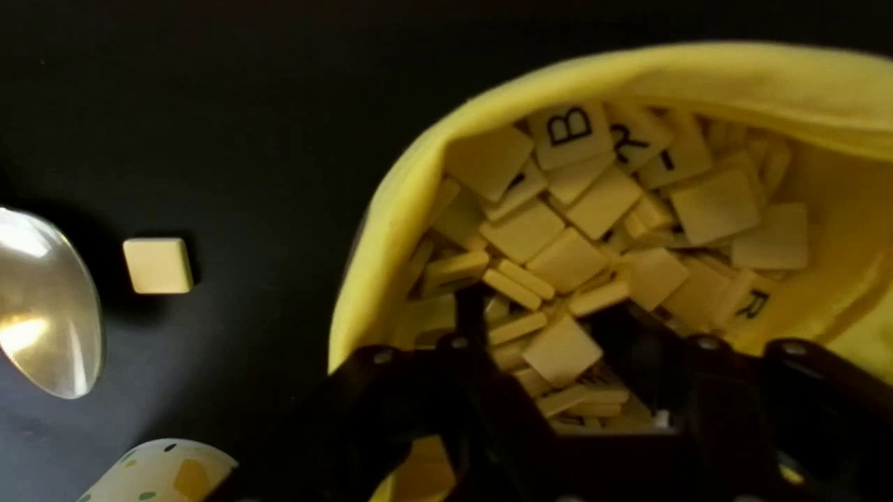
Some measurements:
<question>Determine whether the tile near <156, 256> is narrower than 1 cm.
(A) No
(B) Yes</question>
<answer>A</answer>
